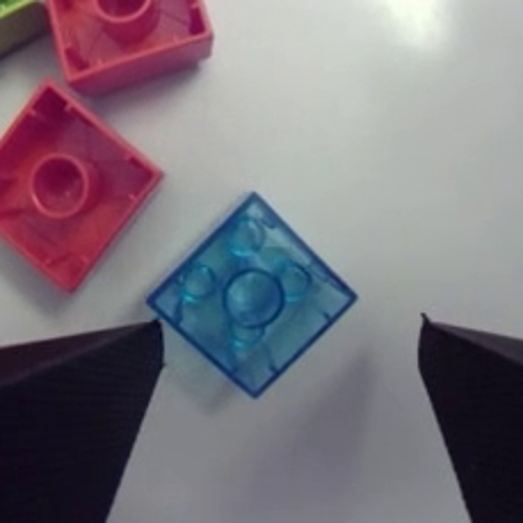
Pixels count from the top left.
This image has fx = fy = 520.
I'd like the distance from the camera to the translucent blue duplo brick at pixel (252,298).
105 mm
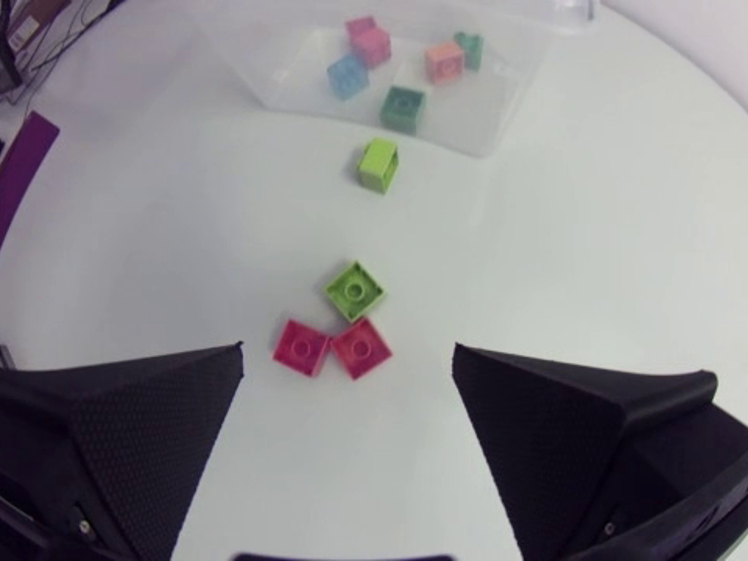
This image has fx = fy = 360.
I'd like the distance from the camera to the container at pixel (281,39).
211 mm
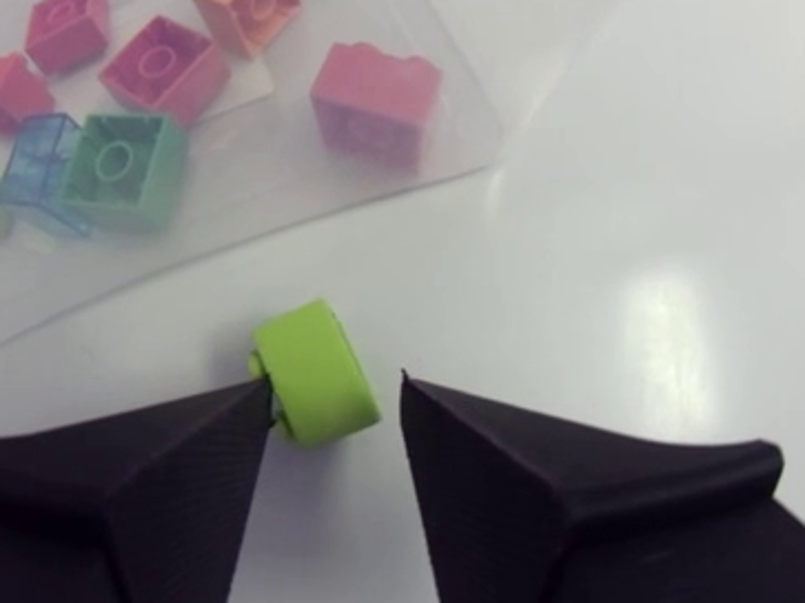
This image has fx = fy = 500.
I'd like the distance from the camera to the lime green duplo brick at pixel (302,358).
103 mm
